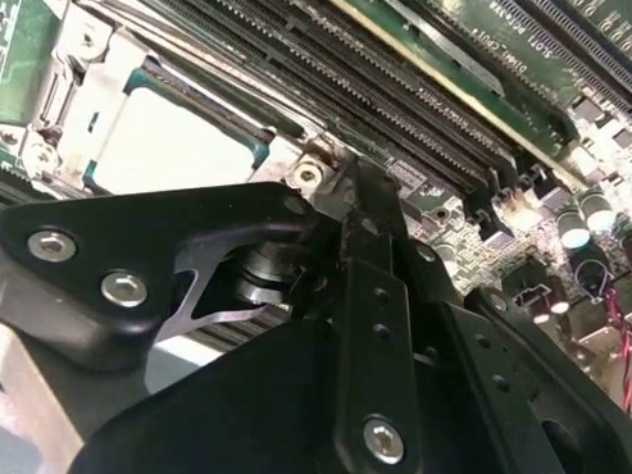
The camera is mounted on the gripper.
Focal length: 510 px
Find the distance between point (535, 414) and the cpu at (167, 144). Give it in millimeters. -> Best guess: 118 mm.
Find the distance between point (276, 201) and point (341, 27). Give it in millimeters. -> Best guess: 48 mm.
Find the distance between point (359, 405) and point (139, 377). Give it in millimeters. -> Best guess: 32 mm.
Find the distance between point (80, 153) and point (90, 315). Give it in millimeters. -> Best guess: 104 mm.
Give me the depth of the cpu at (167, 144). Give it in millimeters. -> I'd say 149 mm.
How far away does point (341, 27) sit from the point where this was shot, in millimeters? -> The depth is 124 mm.
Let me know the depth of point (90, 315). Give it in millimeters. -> Maybe 68 mm.
